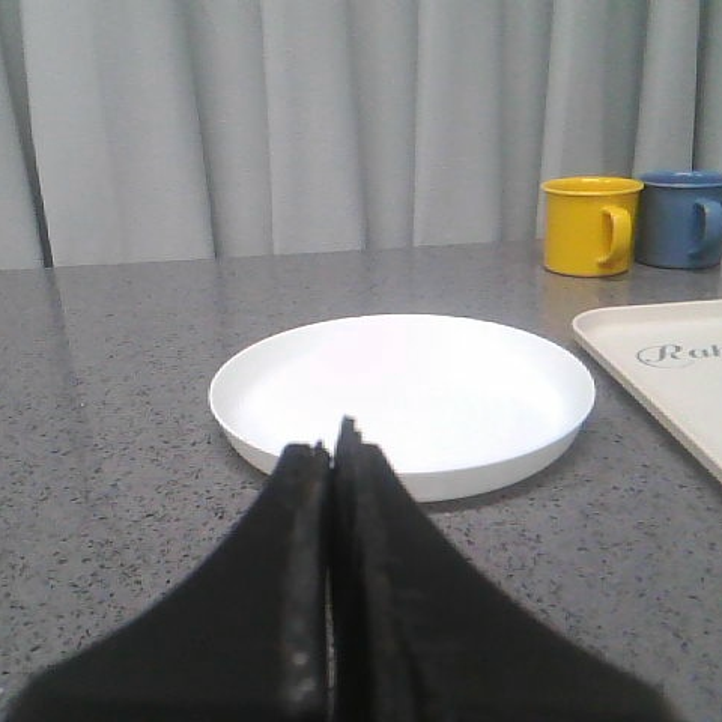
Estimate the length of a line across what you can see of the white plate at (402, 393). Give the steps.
Real size ≈ 17.1 cm
Opposite edges: (211, 408), (593, 408)
Apparent size = 593 − 211 = 382 px
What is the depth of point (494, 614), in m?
0.072
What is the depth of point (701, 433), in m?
0.333
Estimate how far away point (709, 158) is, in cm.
71.5
